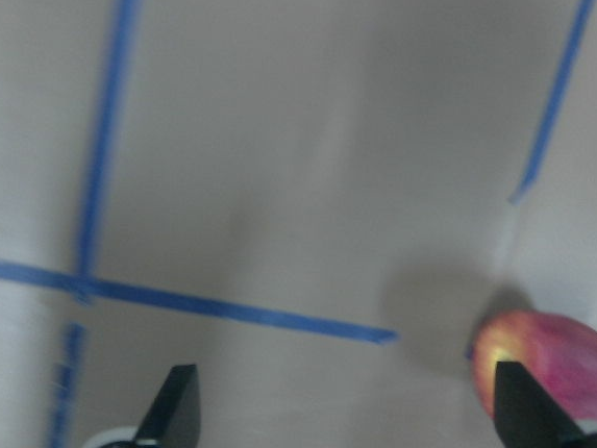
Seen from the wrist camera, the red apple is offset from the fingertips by 5.4 inches to the right.
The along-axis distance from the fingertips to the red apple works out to 4.2 inches.
